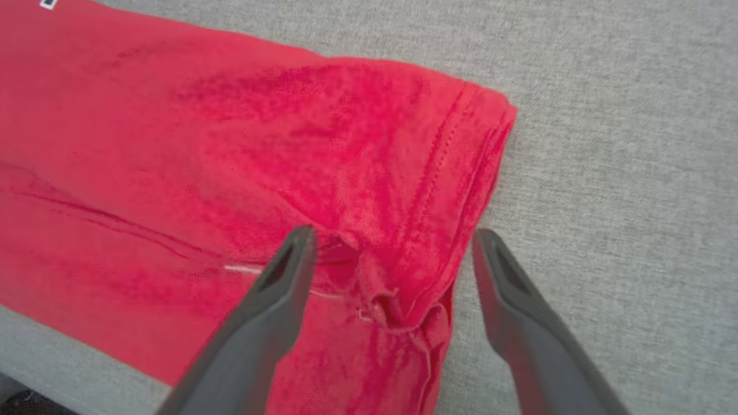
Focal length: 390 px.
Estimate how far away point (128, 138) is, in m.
0.17
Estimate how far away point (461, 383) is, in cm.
14.1
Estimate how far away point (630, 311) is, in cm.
13.3
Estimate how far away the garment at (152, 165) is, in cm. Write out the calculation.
Actual size ≈ 14.7 cm
Endpoints: (102, 350), (191, 25)
Apparent size = √((191 − 102)² + (350 − 25)²) = 337 px
Depth = focal length × actual size / apparent size = 390 × 14.7 / 337 = 17.0 cm
